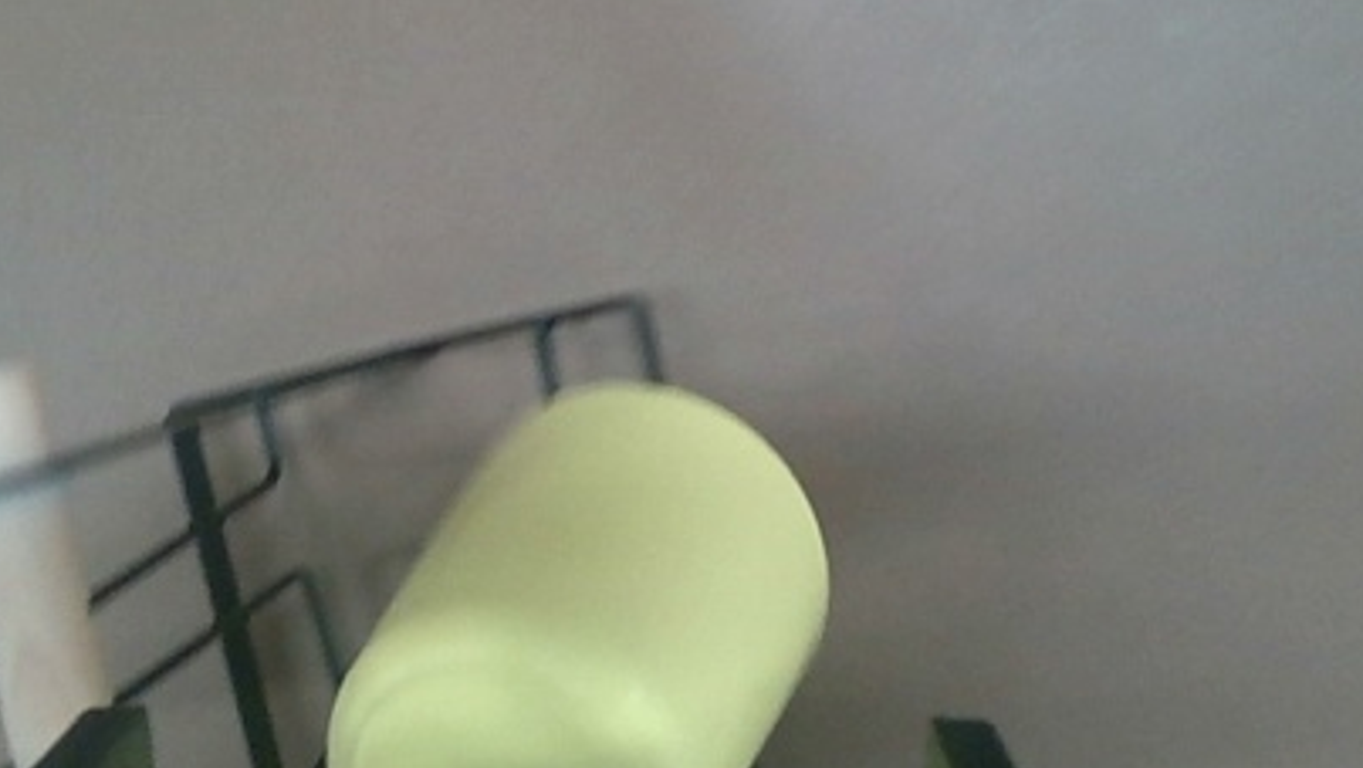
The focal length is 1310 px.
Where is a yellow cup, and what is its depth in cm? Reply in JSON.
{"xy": [586, 654], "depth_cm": 17.0}
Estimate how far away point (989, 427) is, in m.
0.32
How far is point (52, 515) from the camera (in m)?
0.18
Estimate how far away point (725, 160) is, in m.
0.33
